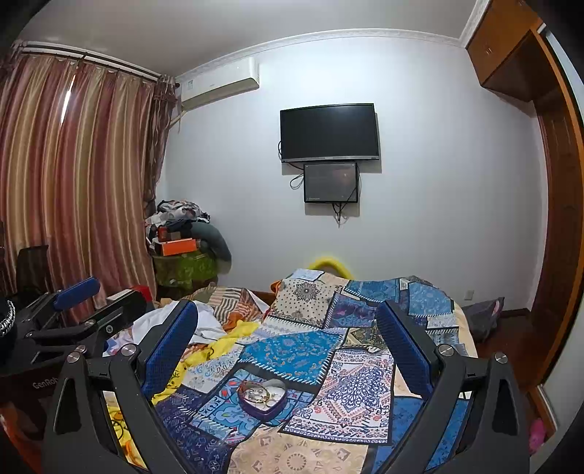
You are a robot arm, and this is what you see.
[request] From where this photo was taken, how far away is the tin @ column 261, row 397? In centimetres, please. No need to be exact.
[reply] 37
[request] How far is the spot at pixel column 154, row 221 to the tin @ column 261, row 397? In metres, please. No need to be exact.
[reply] 1.93
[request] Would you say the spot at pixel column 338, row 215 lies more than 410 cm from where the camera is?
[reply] Nope.
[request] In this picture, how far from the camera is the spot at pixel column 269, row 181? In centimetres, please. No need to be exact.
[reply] 177
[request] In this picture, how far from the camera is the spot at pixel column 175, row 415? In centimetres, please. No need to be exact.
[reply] 32
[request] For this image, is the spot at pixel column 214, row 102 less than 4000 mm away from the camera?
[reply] Yep.
